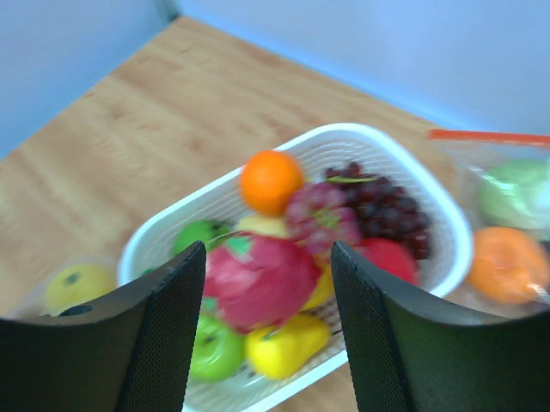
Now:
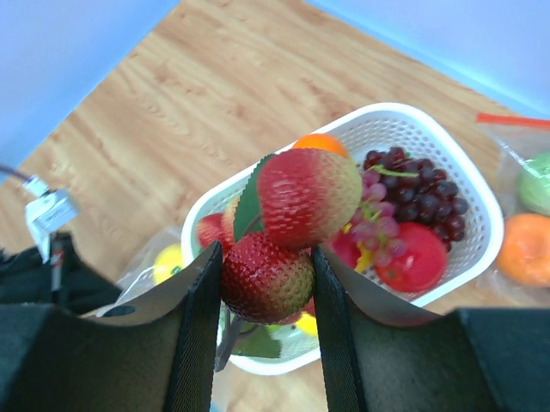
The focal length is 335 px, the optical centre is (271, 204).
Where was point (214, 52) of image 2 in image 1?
[171, 92]
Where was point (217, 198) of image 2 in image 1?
[164, 224]
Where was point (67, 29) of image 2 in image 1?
[18, 67]
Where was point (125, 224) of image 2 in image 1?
[60, 265]
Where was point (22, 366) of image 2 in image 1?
on the gripper
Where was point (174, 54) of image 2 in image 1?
[131, 94]
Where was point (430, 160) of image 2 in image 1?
[389, 178]
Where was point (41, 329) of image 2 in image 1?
on the gripper
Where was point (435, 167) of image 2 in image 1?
[395, 186]
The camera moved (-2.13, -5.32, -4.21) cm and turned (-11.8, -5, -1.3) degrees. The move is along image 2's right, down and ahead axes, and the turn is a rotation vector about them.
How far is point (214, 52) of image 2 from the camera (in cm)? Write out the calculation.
Match in image 1: (171, 92)
Lens distortion: small
Corrected for the turn = (171, 92) rotated by (11.8, 5, 1.3) degrees = (198, 10)
Parallax in y = 10 − 52 = -42 px
Pixels from centre = 10 − 204 = -194 px
Depth = (focal length × move down − pixels from centre × move ahead) ÷ parallax = (335 × (-5.32) − (-194) × (-4.21)) ÷ (-42) = (-1782.2 − 816.74) ÷ (-42) = -2598.94 ÷ (-42) = 61.9 cm
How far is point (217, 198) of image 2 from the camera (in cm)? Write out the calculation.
Match in image 1: (164, 224)
Lens distortion: small
Corrected for the turn = (164, 224) rotated by (11.8, 5, 1.3) degrees = (195, 153)
Parallax in y = 153 − 198 = -45 px
Pixels from centre = 153 − 204 = -51 px
Depth = (focal length × move down − pixels from centre × move ahead) ÷ parallax = (335 × (-5.32) − (-51) × (-4.21)) ÷ (-45) = (-1782.2 − 214.71) ÷ (-45) = -1996.91 ÷ (-45) = 44.4 cm
